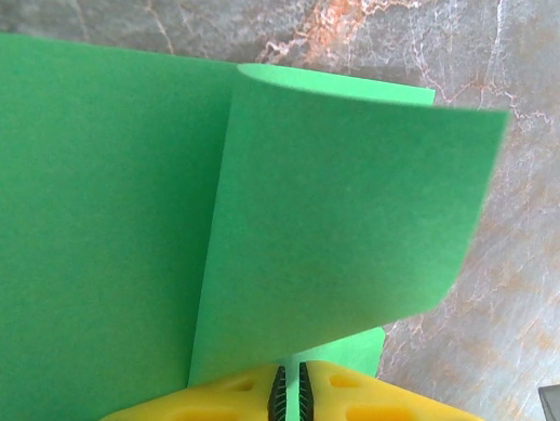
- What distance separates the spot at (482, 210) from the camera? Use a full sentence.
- Relative to the camera, the spot at (482, 210) sits at a depth of 0.141 m.
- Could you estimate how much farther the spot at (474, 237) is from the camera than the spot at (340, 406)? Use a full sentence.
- Compared with the spot at (340, 406), the spot at (474, 237) is farther from the lens by 0.075 m.
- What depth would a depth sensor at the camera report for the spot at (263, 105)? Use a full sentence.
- Relative to the camera, the spot at (263, 105) sits at a depth of 0.066 m.
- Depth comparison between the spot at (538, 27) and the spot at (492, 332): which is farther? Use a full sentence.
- Measured from the camera, the farther of the spot at (538, 27) and the spot at (492, 332) is the spot at (492, 332).
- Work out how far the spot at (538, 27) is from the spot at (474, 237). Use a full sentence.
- The 3D distance between the spot at (538, 27) and the spot at (474, 237) comes to 0.067 m.
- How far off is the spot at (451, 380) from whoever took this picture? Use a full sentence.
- Relative to the camera, the spot at (451, 380) sits at a depth of 0.171 m.
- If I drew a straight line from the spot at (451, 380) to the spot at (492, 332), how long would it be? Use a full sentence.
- The real-world distance between the spot at (451, 380) and the spot at (492, 332) is approximately 0.035 m.
